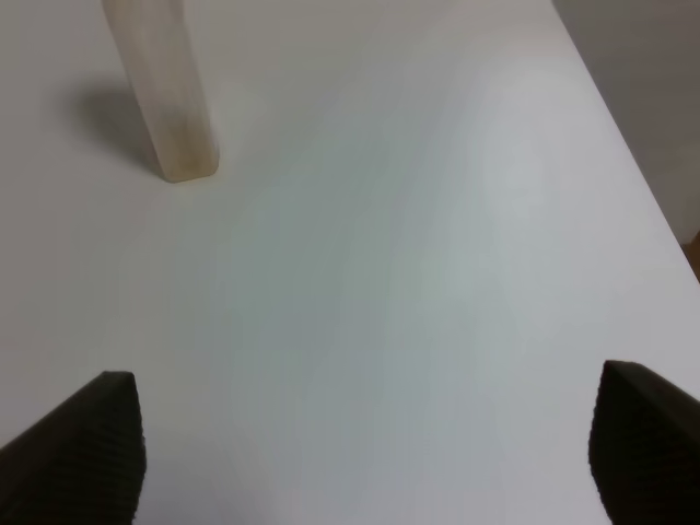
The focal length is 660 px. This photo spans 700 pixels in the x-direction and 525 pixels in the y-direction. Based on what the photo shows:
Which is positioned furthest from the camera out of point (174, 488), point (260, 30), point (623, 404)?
point (260, 30)

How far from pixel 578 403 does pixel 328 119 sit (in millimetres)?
250

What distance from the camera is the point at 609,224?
42.0 centimetres

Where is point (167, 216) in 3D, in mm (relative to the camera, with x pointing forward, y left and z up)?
(403, 111, 29)

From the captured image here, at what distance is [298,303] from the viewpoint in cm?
37.1

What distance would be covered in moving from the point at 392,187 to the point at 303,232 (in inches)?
2.72

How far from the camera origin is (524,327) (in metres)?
0.37

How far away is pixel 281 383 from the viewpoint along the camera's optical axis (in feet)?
1.11

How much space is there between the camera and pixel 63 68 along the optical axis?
1.569ft

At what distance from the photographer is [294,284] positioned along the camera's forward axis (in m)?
0.38

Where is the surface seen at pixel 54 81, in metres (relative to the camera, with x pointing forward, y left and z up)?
(0.468, 0.207, 0.127)

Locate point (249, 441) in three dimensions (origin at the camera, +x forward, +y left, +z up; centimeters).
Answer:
(32.0, 4.9, -8.5)

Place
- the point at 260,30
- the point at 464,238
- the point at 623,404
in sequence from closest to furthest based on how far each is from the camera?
the point at 623,404
the point at 464,238
the point at 260,30

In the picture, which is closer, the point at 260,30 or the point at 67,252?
the point at 67,252

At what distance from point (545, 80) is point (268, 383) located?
324 millimetres

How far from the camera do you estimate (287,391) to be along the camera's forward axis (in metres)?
0.34

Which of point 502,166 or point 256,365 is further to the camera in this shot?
point 502,166

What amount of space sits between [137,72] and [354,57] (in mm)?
202

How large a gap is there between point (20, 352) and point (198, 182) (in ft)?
0.48

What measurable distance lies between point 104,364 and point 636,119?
27.83 inches

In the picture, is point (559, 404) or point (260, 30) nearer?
point (559, 404)

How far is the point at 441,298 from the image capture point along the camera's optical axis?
0.38m

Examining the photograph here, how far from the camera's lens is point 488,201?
428 mm
